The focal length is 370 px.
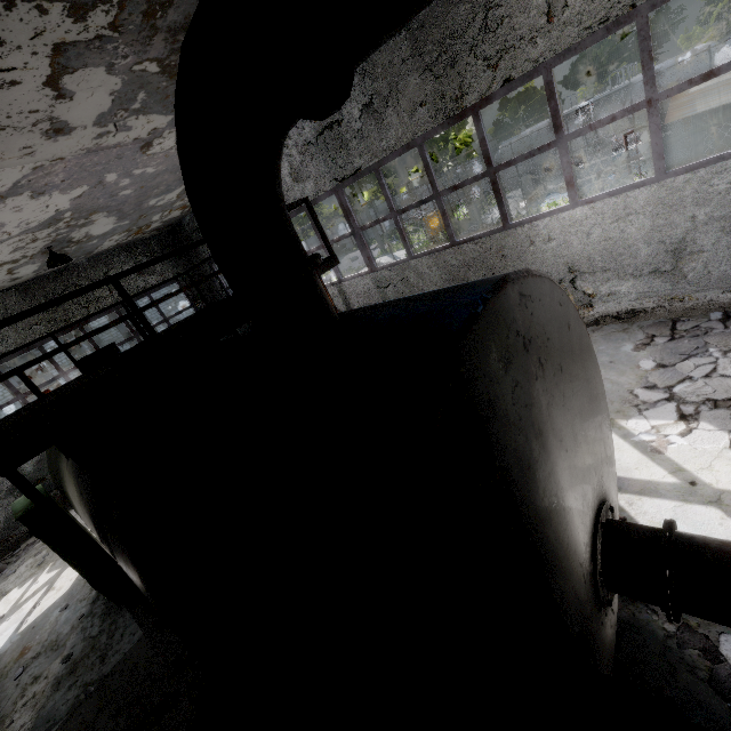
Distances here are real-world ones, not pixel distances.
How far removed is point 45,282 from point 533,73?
49.5ft

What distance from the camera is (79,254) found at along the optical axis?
11930mm

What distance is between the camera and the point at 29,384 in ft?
24.2

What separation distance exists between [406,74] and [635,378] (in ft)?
23.8

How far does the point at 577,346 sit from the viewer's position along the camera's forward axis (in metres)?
2.97

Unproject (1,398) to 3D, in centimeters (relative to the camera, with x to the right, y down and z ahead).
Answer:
(-2795, 250, 2808)

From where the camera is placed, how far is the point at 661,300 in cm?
712

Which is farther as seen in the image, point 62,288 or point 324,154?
point 62,288

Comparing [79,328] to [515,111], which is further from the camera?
[515,111]

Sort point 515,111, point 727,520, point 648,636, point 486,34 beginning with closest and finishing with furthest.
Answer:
point 648,636 → point 727,520 → point 486,34 → point 515,111

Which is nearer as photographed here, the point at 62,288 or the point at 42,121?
the point at 42,121

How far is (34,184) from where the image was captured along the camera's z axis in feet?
19.7

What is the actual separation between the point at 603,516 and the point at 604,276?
6009mm

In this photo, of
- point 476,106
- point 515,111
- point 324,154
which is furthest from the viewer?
point 515,111

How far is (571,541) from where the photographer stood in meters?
2.55

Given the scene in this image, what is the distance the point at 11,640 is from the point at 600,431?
11332mm

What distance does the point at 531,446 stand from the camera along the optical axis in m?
2.12

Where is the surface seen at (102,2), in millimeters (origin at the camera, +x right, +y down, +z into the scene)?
(-2414, -3325, 3352)

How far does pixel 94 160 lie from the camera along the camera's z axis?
6215mm

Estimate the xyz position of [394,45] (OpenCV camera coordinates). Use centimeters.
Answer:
(58, -633, 722)

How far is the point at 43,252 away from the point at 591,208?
43.8 ft

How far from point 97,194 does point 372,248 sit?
3275 cm

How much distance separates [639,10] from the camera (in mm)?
5320
